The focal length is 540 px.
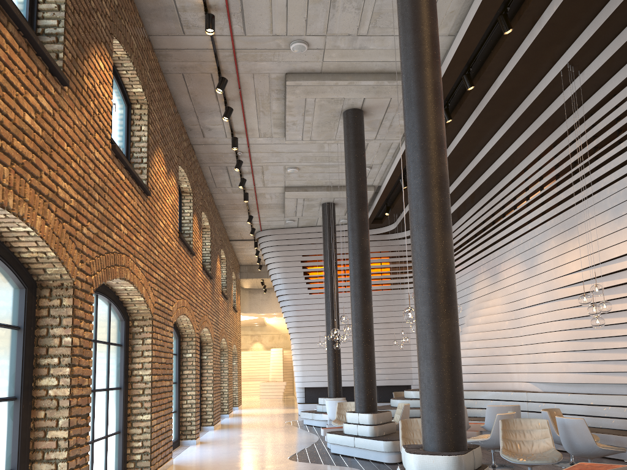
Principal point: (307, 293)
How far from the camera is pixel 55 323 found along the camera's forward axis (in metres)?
4.62

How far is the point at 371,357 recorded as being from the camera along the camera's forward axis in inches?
354

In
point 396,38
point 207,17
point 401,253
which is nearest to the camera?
point 207,17

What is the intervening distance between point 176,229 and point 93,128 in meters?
4.13

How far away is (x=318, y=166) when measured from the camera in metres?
12.6

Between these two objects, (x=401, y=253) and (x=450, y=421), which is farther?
(x=401, y=253)

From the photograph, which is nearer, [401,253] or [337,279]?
[337,279]

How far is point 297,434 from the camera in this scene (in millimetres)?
12180

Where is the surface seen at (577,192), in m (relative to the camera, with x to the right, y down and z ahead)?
(4.37, -1.63, 8.74)

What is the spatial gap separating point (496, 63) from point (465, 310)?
7012 mm

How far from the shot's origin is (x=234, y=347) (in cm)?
2113

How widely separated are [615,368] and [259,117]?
741 centimetres

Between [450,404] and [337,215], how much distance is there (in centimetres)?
1205

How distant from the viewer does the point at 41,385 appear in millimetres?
4541

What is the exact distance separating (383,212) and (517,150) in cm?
627

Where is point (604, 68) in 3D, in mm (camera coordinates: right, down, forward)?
(4076, -3093, 7414)

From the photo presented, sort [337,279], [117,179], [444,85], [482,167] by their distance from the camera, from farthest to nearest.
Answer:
[337,279], [482,167], [444,85], [117,179]

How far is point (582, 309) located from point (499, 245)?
3.24m

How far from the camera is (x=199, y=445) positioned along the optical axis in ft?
35.7

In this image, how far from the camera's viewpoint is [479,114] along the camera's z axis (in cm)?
942

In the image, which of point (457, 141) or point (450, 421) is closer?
point (450, 421)

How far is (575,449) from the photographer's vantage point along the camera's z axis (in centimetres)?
651

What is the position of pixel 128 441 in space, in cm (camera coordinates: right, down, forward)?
(-240, 199, 725)
